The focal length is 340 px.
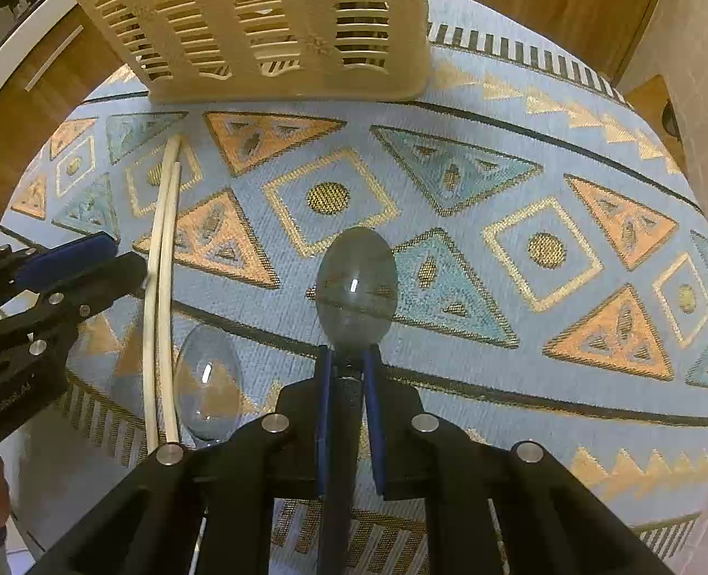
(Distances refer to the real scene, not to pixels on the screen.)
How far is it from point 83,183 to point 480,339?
0.848ft

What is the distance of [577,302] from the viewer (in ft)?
0.419

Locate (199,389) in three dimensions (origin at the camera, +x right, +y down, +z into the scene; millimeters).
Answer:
(-67, 45, 134)

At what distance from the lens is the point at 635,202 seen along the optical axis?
135mm

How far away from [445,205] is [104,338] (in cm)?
18.4

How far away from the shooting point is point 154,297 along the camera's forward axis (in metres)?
0.145

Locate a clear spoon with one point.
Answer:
(207, 387)

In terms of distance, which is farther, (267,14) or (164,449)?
(267,14)

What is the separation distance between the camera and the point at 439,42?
0.171m

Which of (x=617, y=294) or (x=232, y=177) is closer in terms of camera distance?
(x=617, y=294)

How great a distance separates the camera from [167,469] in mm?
61

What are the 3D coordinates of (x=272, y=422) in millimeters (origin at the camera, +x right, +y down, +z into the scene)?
(-21, 35, 83)

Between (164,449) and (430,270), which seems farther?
(430,270)

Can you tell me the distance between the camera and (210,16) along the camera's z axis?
4.34 inches

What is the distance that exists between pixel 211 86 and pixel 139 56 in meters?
0.055

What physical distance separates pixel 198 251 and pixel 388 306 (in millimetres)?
92

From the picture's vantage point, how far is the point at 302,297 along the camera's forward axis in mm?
140

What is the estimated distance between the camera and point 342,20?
11.5 centimetres
